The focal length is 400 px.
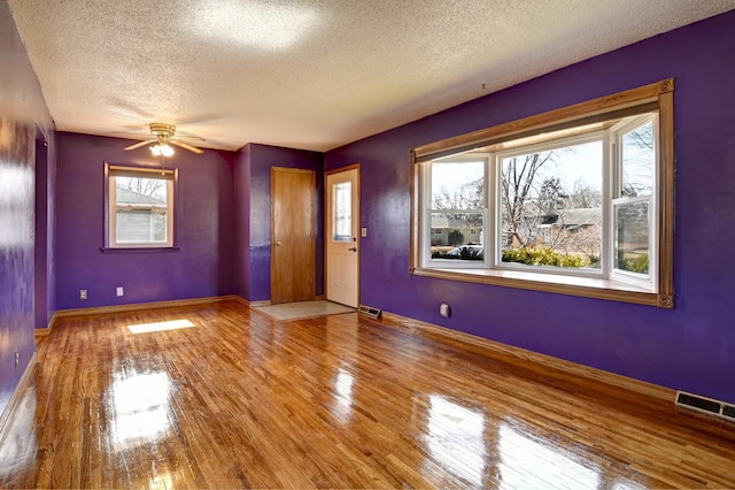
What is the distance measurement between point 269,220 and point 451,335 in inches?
134

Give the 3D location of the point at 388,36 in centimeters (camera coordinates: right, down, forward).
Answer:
(15, -143, 272)

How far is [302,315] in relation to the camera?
17.6ft

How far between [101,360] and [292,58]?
3.09m

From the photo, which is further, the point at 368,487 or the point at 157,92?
the point at 157,92

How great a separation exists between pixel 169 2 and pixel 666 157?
3309 millimetres

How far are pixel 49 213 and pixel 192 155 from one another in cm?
218

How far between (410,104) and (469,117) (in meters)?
0.62

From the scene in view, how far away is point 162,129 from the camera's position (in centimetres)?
481

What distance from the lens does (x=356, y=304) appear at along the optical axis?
19.1 ft

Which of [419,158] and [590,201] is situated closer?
[590,201]

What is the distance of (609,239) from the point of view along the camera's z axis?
356 cm

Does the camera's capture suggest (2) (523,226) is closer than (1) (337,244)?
Yes

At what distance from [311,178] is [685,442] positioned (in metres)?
5.58

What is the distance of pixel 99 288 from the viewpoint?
557cm

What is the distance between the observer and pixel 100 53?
299 cm

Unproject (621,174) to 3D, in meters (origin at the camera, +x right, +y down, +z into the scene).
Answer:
(2.22, -0.62, 3.46)

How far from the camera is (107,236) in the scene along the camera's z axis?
18.4 ft

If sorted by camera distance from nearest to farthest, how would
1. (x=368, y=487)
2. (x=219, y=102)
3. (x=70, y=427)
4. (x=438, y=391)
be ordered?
(x=368, y=487) → (x=70, y=427) → (x=438, y=391) → (x=219, y=102)

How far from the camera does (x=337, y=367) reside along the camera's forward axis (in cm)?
336

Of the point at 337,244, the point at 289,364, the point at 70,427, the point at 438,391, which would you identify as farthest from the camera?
the point at 337,244

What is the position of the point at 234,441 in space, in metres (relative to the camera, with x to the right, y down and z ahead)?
(-0.73, 1.07, 2.17)

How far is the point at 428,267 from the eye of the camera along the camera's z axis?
15.6ft
